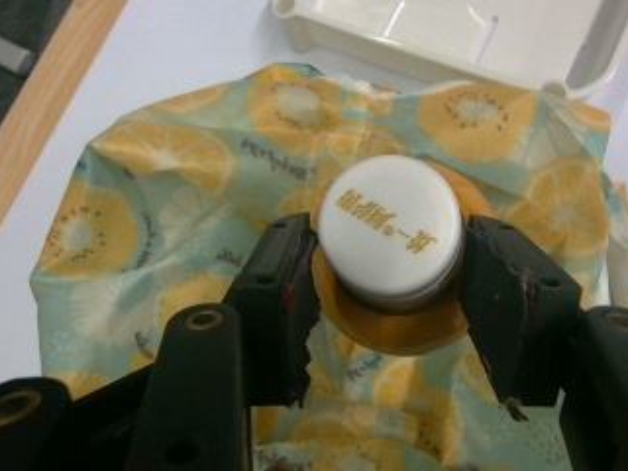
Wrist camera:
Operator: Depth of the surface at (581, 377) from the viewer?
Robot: Around 65 millimetres
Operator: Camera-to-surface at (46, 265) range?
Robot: Around 188 millimetres
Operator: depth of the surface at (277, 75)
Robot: Around 233 millimetres
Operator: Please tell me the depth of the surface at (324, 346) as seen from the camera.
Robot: Around 238 millimetres
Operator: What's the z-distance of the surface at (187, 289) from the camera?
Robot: Around 196 millimetres
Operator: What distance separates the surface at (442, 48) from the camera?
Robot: Around 264 millimetres
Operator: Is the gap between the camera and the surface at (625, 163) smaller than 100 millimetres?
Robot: Nope
